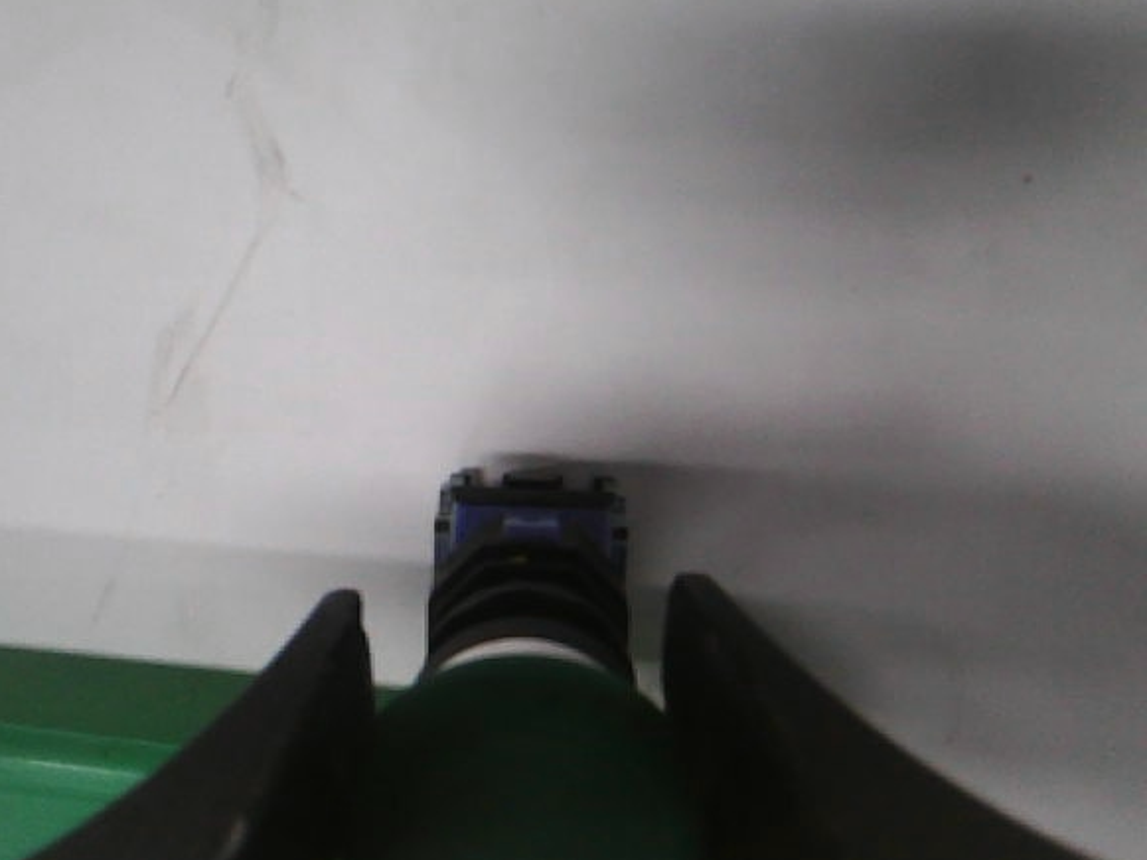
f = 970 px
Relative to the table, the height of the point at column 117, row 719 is 2 centimeters.
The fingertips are 6 centimeters off the table.
